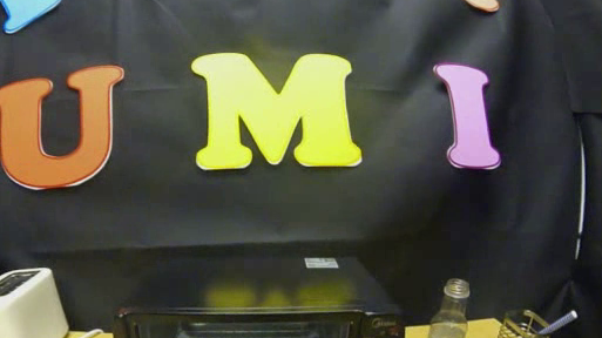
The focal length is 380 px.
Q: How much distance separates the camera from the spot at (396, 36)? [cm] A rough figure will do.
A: Approximately 82 cm
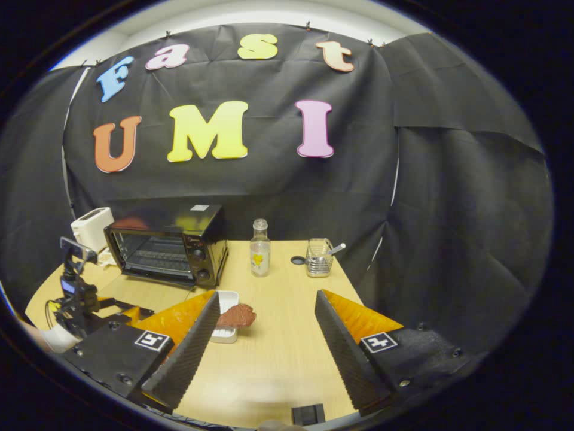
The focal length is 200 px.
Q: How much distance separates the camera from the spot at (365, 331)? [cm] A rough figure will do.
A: Approximately 8 cm
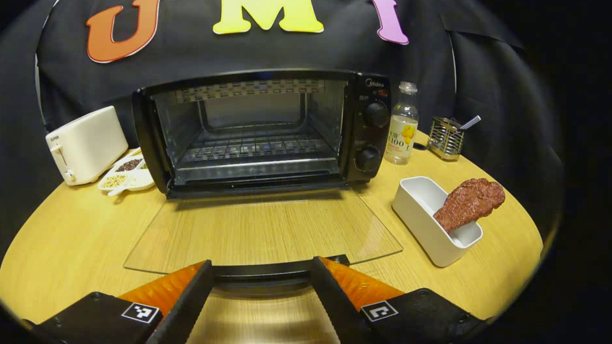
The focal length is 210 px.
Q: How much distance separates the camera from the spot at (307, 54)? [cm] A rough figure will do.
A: Approximately 53 cm
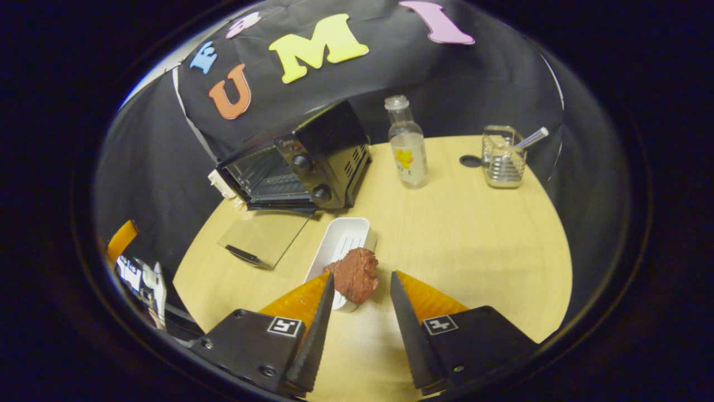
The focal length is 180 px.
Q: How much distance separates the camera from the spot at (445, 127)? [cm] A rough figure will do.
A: Approximately 50 cm
